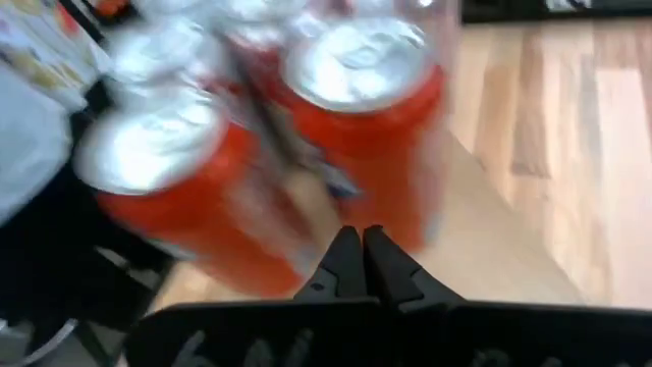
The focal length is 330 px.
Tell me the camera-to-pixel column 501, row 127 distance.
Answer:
40.3cm
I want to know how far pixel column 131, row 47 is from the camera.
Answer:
16.2cm
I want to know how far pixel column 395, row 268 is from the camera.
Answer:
7.4cm
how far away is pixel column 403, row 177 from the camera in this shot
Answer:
13.2cm
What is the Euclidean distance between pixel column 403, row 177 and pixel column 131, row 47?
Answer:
14.7cm
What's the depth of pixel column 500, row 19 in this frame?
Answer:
51.5cm
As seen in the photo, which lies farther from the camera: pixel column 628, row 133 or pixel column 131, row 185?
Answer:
Pixel column 628, row 133
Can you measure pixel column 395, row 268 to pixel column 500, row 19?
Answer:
58.1cm
